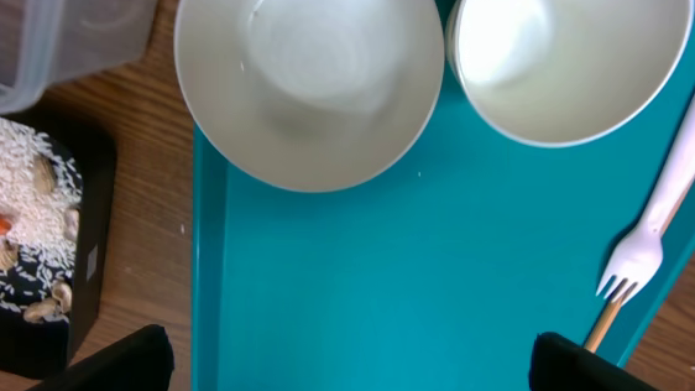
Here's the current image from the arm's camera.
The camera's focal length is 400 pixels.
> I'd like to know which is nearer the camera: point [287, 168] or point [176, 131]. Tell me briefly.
Point [287, 168], by the look of it.
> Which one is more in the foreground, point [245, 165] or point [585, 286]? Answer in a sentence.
That's point [245, 165].
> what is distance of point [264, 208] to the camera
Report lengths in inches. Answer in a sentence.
That's 10.1 inches.
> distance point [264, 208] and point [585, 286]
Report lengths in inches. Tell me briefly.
Just about 8.6 inches.
